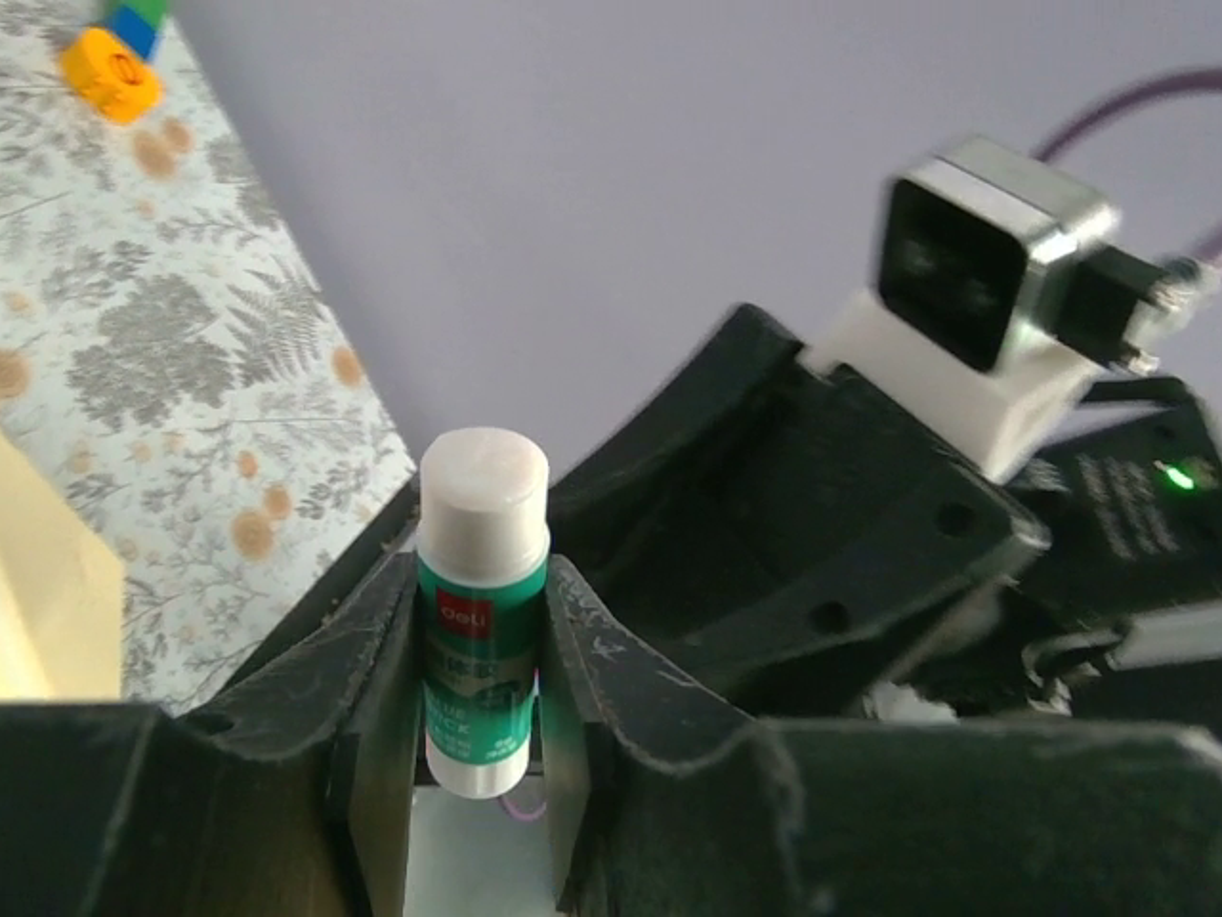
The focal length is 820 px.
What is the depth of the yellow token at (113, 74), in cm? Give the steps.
Real size ~ 4.8 cm
Edge pixels: (90, 101), (133, 52)
Size in pixels = sqrt((133 - 90)**2 + (101 - 52)**2) = 65 px
Distance = focal length * real size / size in pixels = 820 * 4.8 / 65 = 60.6 cm
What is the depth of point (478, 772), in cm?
14.7
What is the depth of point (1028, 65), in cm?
54.7
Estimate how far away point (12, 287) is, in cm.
50.4
